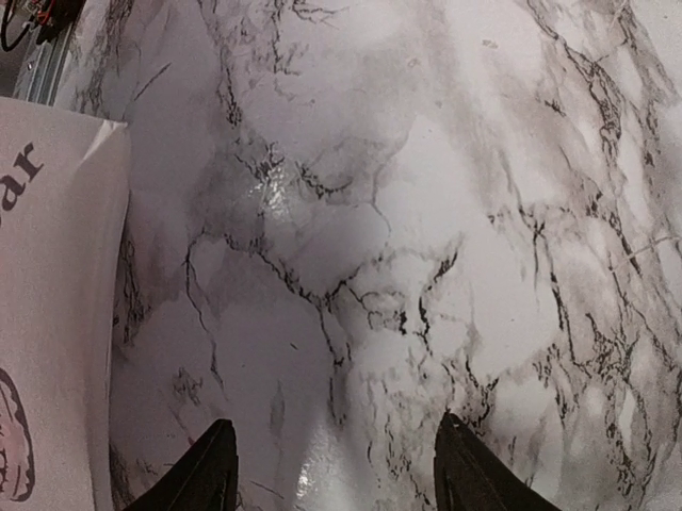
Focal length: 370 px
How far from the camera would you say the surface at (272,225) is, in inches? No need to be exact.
5in
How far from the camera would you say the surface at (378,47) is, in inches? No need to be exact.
5in
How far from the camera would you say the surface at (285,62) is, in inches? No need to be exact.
5in
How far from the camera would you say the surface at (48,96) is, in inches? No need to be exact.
8in
